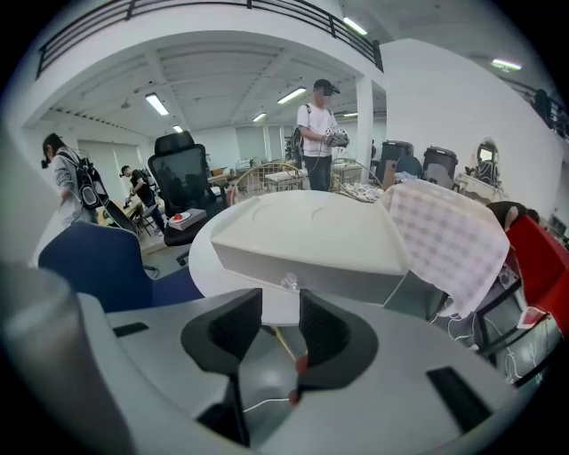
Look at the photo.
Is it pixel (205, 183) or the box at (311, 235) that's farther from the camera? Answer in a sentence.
Ranking pixel (205, 183) and the box at (311, 235) by depth, the farther comes out as pixel (205, 183).
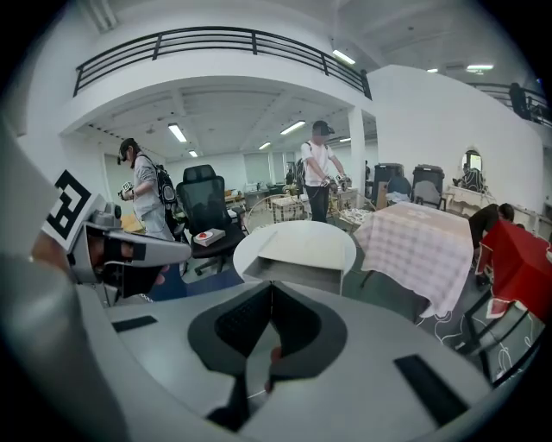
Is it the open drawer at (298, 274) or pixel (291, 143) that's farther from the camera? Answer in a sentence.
Ranking the open drawer at (298, 274) and pixel (291, 143) by depth, the farther comes out as pixel (291, 143).
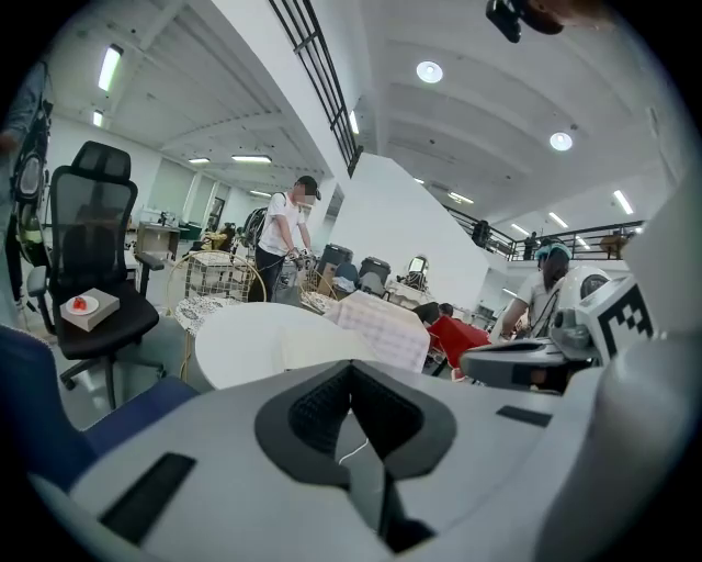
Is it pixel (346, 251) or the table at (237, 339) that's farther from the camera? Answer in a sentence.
Ranking pixel (346, 251) and the table at (237, 339) by depth, the farther comes out as pixel (346, 251).
